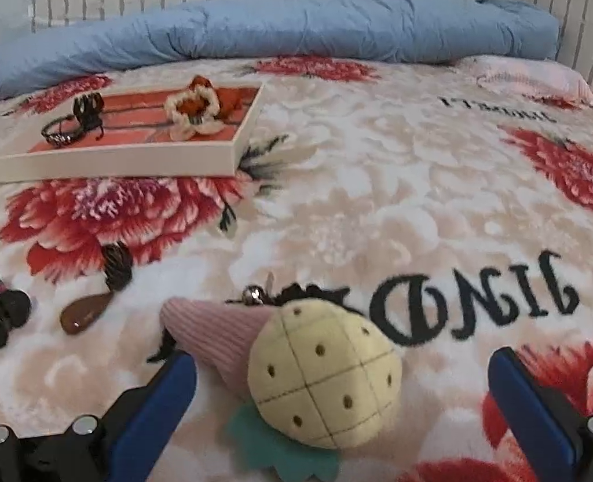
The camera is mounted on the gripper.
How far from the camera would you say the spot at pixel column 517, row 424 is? around 78 millimeters
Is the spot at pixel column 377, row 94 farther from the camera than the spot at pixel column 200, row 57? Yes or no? no
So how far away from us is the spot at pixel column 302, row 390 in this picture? around 119 millimeters
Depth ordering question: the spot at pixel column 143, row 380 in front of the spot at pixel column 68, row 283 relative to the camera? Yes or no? yes
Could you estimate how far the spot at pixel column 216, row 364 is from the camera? around 155 millimeters
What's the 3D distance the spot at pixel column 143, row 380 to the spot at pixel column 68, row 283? around 106 millimeters
